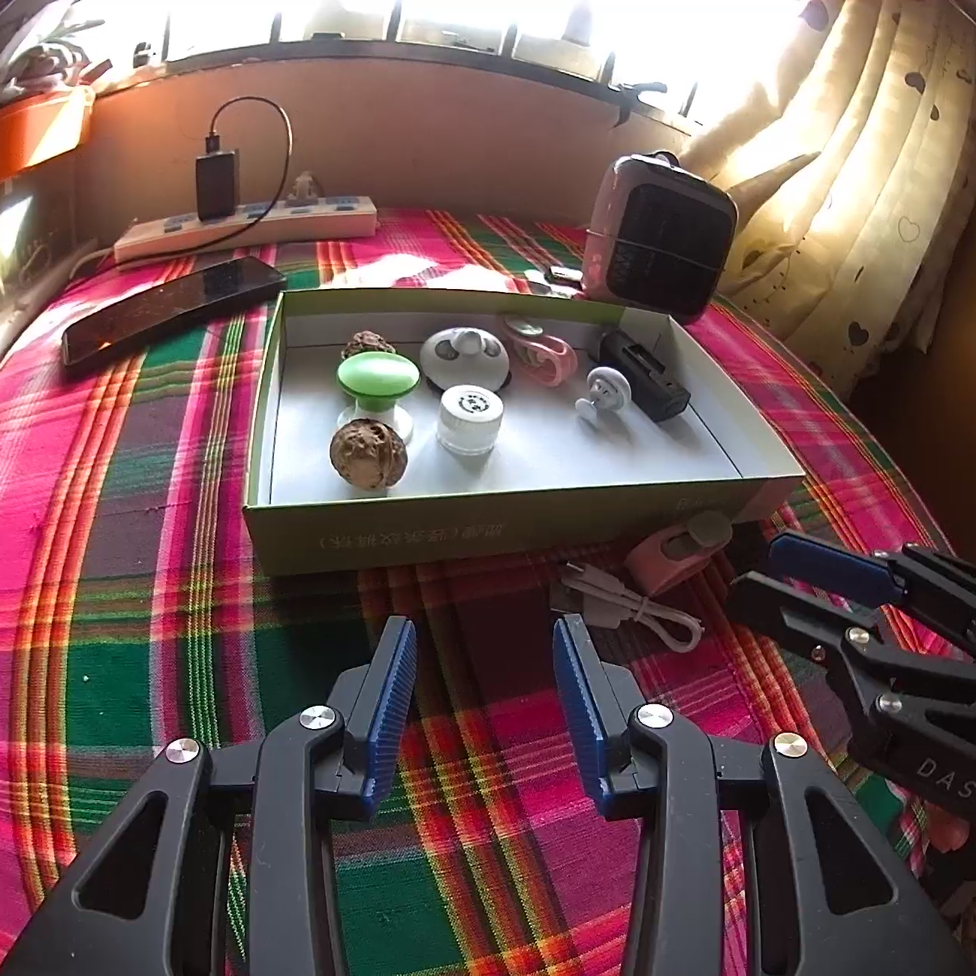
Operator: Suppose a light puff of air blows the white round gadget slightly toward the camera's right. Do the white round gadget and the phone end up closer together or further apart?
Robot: further apart
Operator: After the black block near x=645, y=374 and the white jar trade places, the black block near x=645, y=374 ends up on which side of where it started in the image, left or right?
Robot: left
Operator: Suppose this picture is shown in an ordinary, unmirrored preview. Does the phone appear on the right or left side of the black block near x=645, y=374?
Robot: left
